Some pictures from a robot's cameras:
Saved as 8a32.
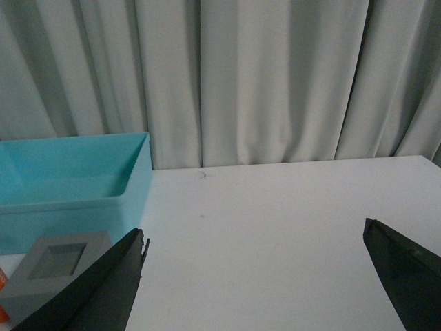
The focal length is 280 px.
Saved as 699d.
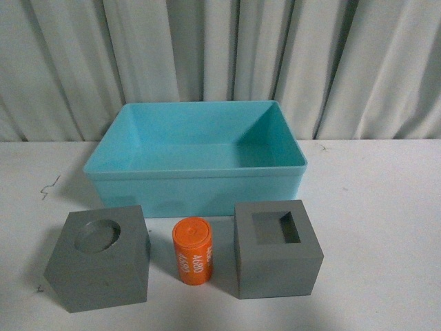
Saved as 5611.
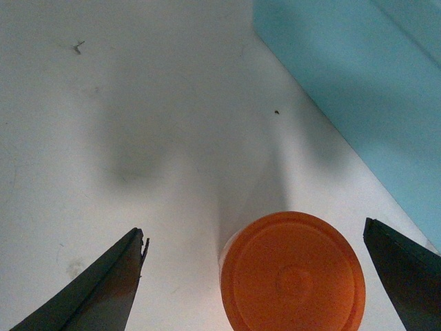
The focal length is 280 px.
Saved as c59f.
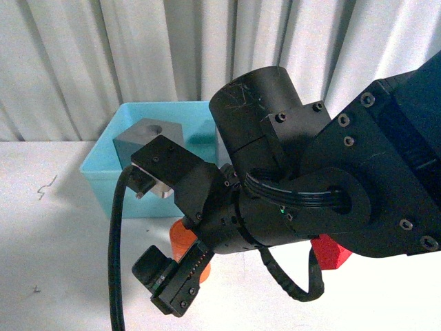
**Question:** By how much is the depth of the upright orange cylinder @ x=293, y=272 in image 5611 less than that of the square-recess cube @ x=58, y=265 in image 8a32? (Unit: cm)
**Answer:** 26.0 cm

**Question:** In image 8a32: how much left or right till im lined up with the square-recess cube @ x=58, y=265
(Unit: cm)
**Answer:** 21.3 cm left

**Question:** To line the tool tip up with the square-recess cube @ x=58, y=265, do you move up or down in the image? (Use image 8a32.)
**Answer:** down

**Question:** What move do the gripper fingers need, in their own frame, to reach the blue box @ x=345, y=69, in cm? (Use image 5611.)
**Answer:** 5.5 cm right / 4.4 cm up / 6.9 cm forward

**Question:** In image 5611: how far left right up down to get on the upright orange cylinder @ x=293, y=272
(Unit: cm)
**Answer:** 1.5 cm right / 0.0 cm down

